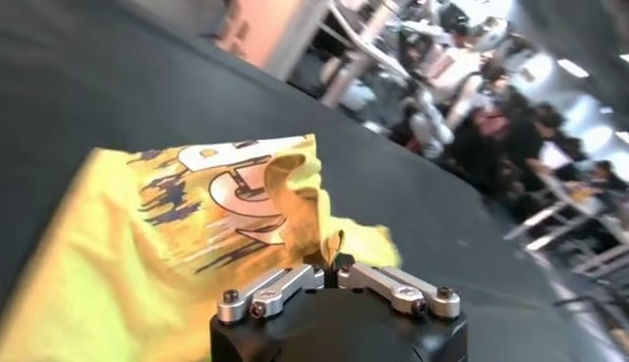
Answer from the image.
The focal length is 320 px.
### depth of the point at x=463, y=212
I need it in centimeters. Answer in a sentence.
The z-distance from the camera to the point at x=463, y=212 is 74.9 cm.

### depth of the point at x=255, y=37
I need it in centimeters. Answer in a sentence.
The z-distance from the camera to the point at x=255, y=37 is 132.6 cm.

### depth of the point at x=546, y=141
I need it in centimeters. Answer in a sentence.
The z-distance from the camera to the point at x=546, y=141 is 305.9 cm.

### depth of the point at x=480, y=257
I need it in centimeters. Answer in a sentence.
The z-distance from the camera to the point at x=480, y=257 is 64.3 cm.

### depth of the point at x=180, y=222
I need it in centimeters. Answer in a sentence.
The z-distance from the camera to the point at x=180, y=222 is 25.0 cm.

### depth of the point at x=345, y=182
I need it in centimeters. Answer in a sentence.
The z-distance from the camera to the point at x=345, y=182 is 50.7 cm.

